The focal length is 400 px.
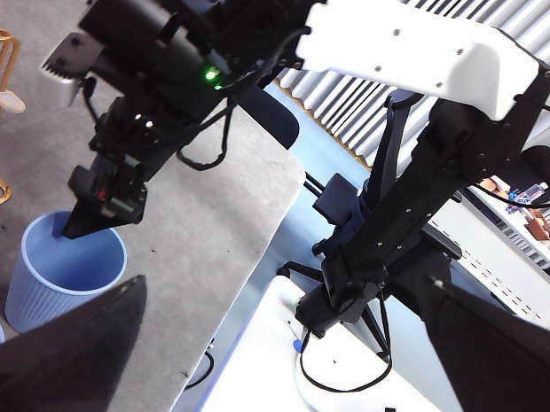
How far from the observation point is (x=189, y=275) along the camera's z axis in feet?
1.771

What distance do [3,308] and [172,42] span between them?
0.967 ft

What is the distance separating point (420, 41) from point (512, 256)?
2555 mm

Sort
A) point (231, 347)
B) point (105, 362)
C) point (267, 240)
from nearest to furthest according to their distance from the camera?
1. point (105, 362)
2. point (231, 347)
3. point (267, 240)

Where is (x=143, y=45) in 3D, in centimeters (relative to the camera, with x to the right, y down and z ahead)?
(-8.9, -10.9, 27.6)

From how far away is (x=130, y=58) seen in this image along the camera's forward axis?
282 millimetres

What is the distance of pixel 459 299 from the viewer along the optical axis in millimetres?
108

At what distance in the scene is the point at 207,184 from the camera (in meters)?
0.688

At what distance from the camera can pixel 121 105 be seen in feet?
1.022

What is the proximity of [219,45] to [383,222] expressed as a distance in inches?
11.89

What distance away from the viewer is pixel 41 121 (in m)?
0.549

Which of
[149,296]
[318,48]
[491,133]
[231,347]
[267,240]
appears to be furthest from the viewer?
[267,240]

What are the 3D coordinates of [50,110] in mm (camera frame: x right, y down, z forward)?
(-315, -134, 573)

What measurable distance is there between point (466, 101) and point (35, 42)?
0.638 meters

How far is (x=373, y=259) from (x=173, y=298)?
260mm

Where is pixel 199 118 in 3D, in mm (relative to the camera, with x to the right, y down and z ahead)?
(-61, -71, 327)

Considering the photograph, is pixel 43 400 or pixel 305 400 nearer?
pixel 43 400

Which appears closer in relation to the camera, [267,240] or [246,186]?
[267,240]

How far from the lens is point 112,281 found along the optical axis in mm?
347

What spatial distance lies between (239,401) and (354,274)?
21.2 cm

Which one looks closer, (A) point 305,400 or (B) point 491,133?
(B) point 491,133

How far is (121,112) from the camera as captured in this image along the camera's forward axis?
1.025 ft

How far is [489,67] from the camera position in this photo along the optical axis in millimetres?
339
